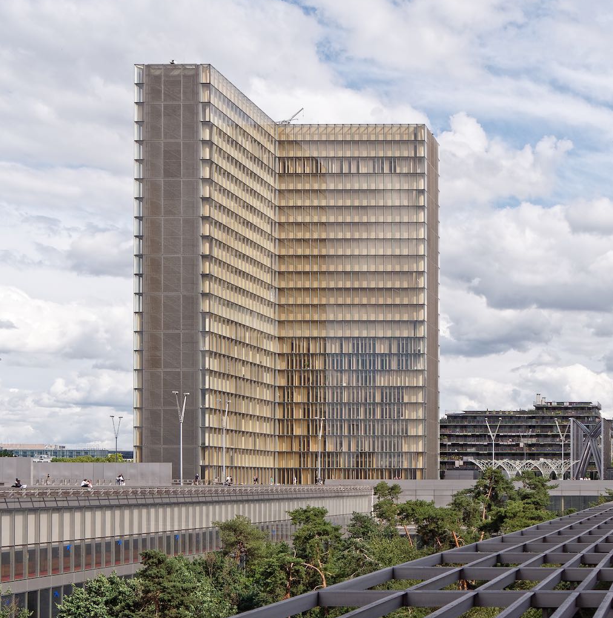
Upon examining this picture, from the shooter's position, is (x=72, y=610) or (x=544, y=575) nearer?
(x=544, y=575)

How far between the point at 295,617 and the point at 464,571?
39.4m

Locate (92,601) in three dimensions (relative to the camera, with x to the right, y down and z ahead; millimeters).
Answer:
(-12476, 17113, 65329)

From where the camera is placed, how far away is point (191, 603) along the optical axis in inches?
2499

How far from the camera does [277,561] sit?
7816cm

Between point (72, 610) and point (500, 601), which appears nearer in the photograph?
point (500, 601)

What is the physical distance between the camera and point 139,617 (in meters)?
60.8

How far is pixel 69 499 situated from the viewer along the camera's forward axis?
243 feet

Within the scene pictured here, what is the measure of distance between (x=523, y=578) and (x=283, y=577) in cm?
5632

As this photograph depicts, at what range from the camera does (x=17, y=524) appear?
6609cm

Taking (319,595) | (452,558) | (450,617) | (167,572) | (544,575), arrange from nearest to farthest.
(450,617) < (319,595) < (544,575) < (452,558) < (167,572)

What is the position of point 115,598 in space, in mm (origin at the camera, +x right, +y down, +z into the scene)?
(-11068, 16804, 64970)

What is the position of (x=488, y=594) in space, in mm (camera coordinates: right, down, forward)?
(2990, 4693, 18428)

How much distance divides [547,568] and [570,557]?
3966 millimetres

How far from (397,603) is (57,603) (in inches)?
2222

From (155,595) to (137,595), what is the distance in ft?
4.04

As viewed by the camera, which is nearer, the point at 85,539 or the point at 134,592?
the point at 134,592

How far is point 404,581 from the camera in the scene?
30660 millimetres

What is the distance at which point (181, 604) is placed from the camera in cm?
6310

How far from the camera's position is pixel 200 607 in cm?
6663

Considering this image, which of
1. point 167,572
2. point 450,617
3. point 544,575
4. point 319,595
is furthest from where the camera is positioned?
point 167,572

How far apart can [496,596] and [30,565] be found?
54.1 metres

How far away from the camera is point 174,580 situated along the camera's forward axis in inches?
2492
